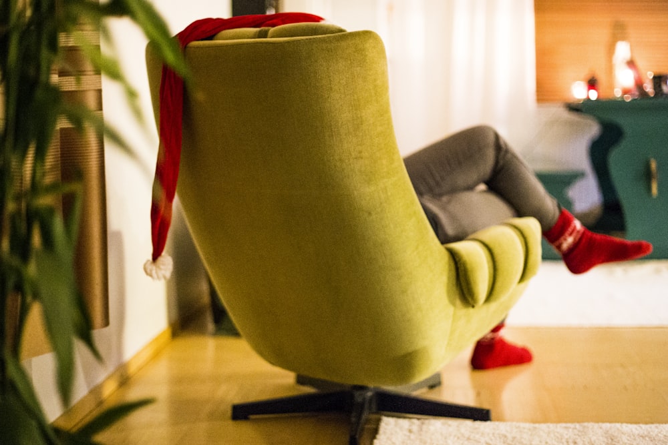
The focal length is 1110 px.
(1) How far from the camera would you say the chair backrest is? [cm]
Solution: 220
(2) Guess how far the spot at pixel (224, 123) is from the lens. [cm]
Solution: 220
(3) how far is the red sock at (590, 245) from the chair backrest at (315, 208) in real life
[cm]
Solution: 109
